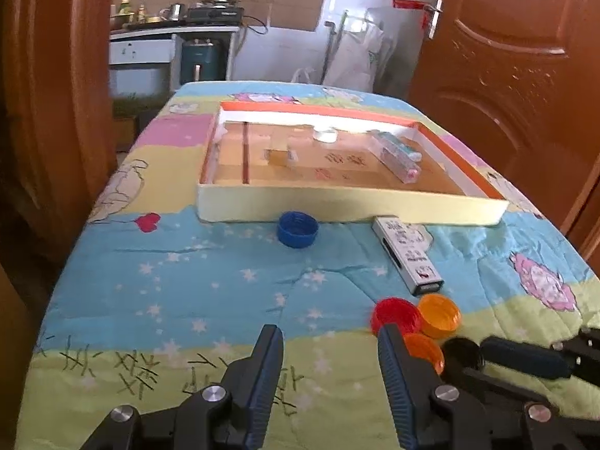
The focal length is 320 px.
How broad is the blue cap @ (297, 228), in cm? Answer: ~3.0 cm
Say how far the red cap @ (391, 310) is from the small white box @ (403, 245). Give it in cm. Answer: ~6.6 cm
